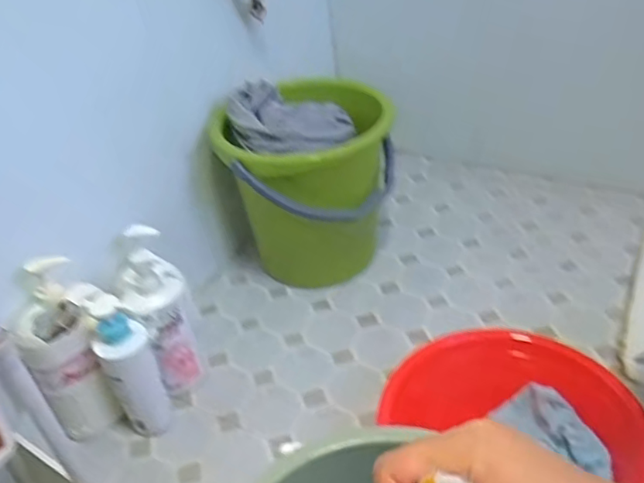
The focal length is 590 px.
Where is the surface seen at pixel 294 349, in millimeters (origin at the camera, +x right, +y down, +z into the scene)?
(-48, 187, 1023)

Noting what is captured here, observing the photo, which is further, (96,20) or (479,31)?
(479,31)

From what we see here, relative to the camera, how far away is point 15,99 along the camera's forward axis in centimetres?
89.5

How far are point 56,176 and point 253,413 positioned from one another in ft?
1.642

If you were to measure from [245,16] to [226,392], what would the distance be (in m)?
0.672

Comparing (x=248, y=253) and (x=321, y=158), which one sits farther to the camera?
(x=248, y=253)

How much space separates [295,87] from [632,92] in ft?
2.498

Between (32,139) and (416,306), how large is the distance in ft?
2.322

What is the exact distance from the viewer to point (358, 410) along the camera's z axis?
943mm

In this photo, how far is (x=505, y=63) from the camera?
1.305 metres

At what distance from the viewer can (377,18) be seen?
4.894 ft

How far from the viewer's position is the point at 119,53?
950 millimetres

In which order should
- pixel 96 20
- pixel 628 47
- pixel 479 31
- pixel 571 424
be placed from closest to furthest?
pixel 571 424, pixel 96 20, pixel 628 47, pixel 479 31

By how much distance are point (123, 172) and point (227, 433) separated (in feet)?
1.556

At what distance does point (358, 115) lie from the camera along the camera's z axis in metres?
1.158

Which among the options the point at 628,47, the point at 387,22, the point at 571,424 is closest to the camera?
the point at 571,424

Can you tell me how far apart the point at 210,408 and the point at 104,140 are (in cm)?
47.5

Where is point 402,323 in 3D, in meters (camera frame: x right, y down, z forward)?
(0.144, 0.147, 1.056)

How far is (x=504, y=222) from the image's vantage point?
4.164ft

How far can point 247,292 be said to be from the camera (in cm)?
117.4

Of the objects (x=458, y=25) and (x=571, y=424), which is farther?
(x=458, y=25)

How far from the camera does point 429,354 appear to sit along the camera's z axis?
0.845 metres

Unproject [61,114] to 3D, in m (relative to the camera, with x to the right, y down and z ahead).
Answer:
(-0.414, -0.201, 0.941)
